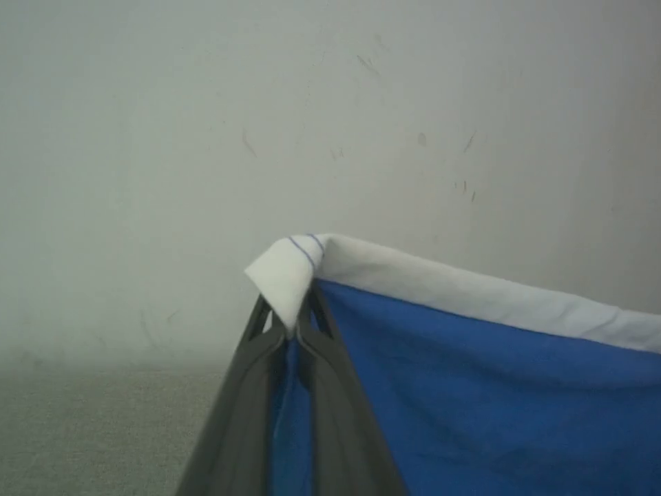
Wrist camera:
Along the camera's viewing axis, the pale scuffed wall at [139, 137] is 0.319 m out.
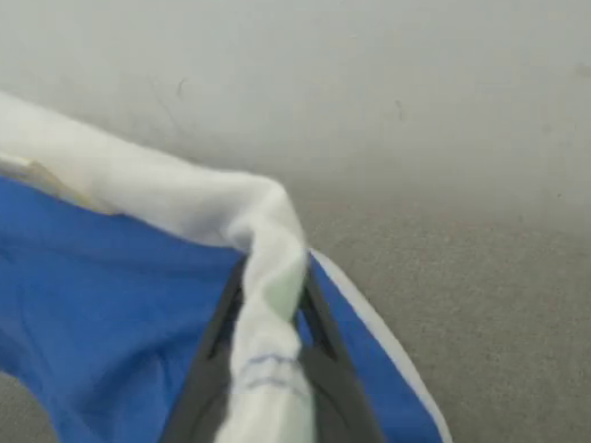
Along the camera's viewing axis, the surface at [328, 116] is 0.456 m out.
